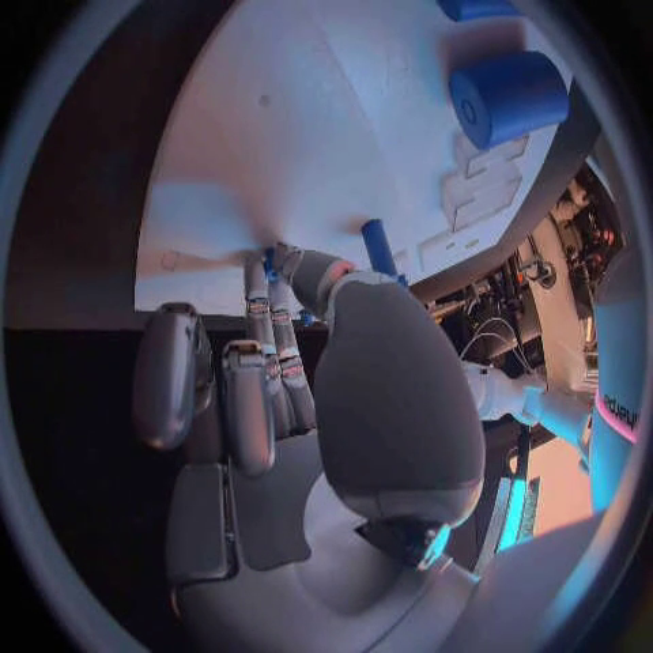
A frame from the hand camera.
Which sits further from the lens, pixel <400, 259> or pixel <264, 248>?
Pixel <400, 259> sits farther back.

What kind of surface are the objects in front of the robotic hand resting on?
A pale, flat tabletop

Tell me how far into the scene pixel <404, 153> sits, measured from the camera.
I'd say 0.081 m.

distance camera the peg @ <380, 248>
Close to 0.113 m.

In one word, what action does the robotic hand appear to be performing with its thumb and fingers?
Grasping

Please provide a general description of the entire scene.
A grey and silver robotic hand reaches toward a pale work surface, with its thumb and fingertips brought together around a small blue item. Several blue cylindrical objects are visible on the surface, including a slender one and a much thicker one. Cables and assorted equipment can be seen in the background on the right.

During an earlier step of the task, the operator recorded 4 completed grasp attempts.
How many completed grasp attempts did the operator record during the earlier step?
The operator recorded 4 completed grasp attempts.

